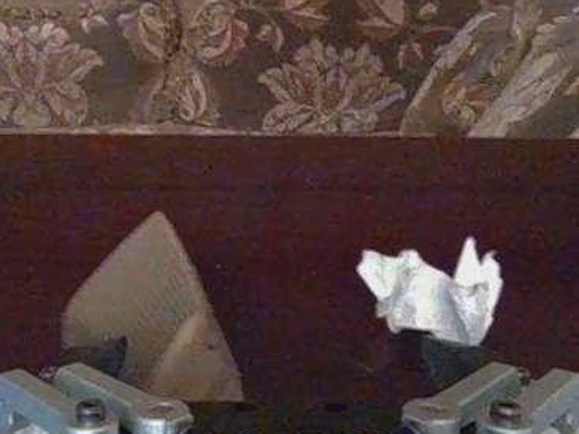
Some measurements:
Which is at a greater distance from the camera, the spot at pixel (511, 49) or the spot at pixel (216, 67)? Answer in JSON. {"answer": "spot at pixel (216, 67)"}
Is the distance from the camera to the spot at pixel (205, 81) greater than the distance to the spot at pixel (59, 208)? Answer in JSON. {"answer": true}
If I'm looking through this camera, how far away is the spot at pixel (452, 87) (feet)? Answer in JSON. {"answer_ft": 3.4}
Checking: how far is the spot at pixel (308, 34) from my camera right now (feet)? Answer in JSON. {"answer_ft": 4.2}
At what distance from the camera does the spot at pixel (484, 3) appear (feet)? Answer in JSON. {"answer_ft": 4.2}
